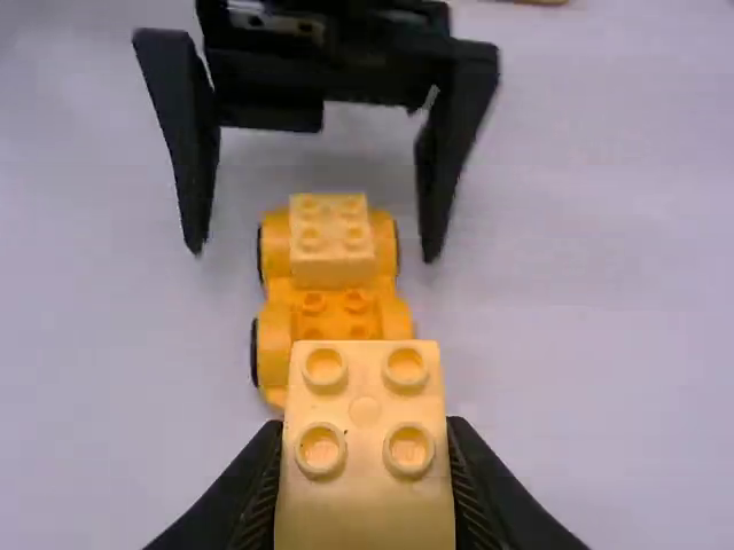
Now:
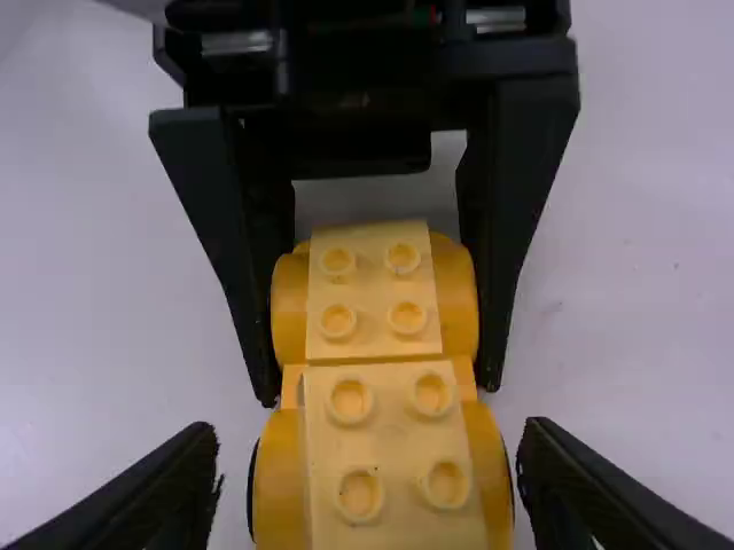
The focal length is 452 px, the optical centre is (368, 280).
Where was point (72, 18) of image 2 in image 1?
[65, 31]
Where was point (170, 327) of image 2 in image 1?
[127, 257]
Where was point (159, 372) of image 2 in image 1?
[115, 285]
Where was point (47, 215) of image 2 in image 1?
[32, 173]
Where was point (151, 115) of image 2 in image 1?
moved
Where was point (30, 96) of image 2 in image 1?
[23, 84]
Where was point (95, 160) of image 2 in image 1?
[77, 138]
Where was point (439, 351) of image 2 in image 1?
moved
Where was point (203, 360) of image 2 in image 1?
[150, 280]
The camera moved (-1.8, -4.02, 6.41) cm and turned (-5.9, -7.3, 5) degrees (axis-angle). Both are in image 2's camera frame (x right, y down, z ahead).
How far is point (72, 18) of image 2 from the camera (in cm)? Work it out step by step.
Same point in image 1: (65, 31)
Lens distortion: small
Without the rotation = (65, 31) rotated by (5.9, 7.3, -5) degrees = (106, 14)
Disparity in x = 106 - 72 = 34 px
Pixels from centre = 106 - 368 = -262 px
Depth = (focal length * move right - pixels from centre * move ahead) / disparity = (452 * (-1.8) - (-262) * 6.41) / 34 = (-813.6 - (-1679.42)) / 34 = 865.82 / 34 = 25.5 cm
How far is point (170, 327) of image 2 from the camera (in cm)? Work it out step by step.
Same point in image 1: (127, 257)
Lens distortion: small
Without the rotation = (127, 257) rotated by (5.9, 7.3, -5) degrees = (192, 230)
Disparity in y = 230 - 327 = -97 px
Pixels from centre = 230 - 280 = -50 px
Depth = (focal length * move down - pixels from centre * move ahead) / disparity = (452 * (-4.02) - (-50) * 6.41) / (-97) = (-1817.04 - (-320.5)) / (-97) = -1496.54 / (-97) = 15.4 cm
